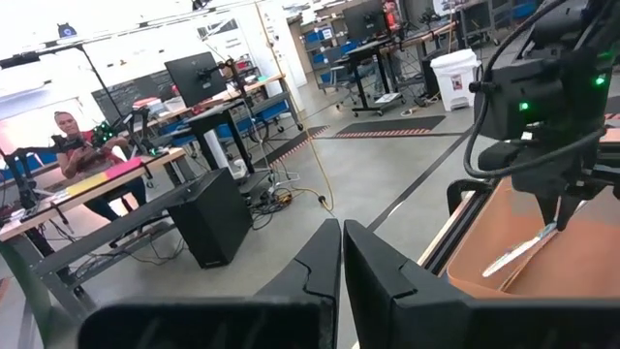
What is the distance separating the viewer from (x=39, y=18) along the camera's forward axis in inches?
148.72

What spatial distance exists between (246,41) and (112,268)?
162.33 inches

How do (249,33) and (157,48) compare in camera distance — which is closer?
(157,48)

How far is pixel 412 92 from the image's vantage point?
4.61m

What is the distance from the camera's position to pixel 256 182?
3.31 meters

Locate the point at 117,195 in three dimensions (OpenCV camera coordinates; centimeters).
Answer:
(-177.4, 16.3, 283.2)

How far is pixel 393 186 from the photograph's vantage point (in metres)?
2.52

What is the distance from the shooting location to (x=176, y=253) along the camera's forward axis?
2702 millimetres

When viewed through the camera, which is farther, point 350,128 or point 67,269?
point 350,128

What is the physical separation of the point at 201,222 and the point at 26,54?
213.8 centimetres

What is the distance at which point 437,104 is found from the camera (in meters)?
3.96

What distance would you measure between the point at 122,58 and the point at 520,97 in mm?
5362

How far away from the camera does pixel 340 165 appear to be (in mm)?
3285

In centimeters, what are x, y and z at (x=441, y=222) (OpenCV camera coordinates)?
(79.3, 27.8, 193.1)

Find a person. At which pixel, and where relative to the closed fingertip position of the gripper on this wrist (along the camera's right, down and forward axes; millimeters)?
[69,166], offset (-1967, -109, 2385)

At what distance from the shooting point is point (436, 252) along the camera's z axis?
1.593 feet

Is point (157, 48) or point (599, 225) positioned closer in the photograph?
point (599, 225)

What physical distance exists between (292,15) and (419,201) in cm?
484.7
